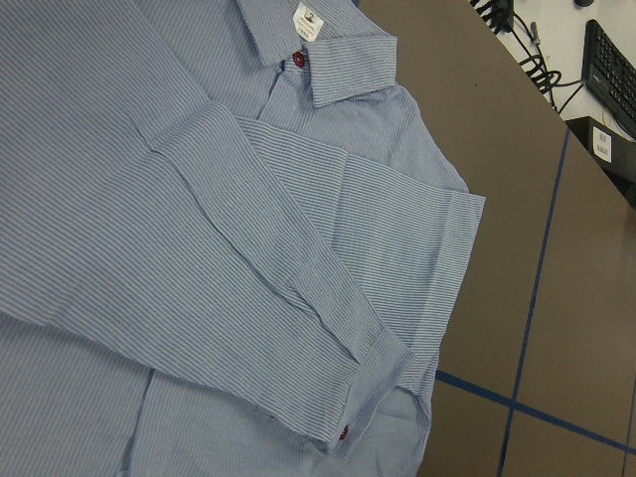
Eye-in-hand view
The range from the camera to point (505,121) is 57 cm.
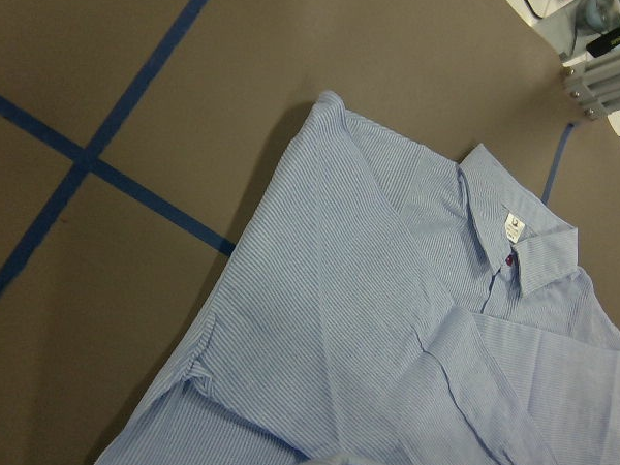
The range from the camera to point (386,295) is 40 cm.
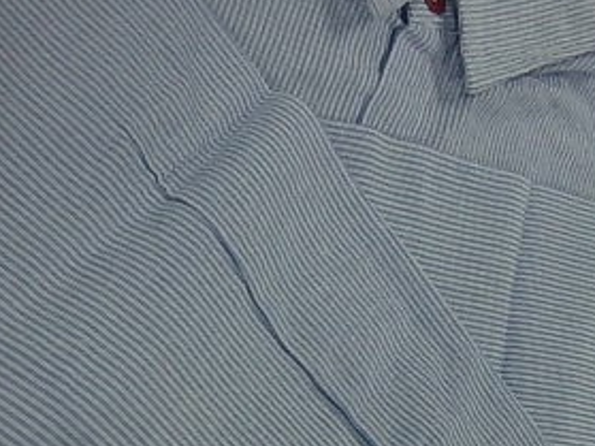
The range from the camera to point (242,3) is 35 cm.
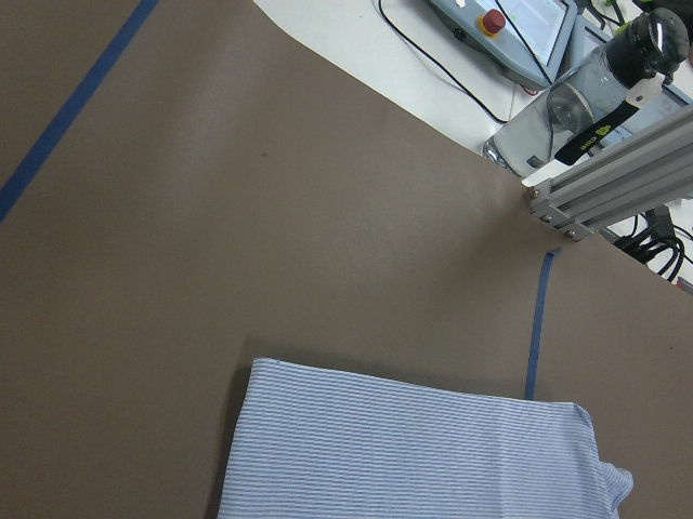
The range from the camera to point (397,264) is 40 cm.
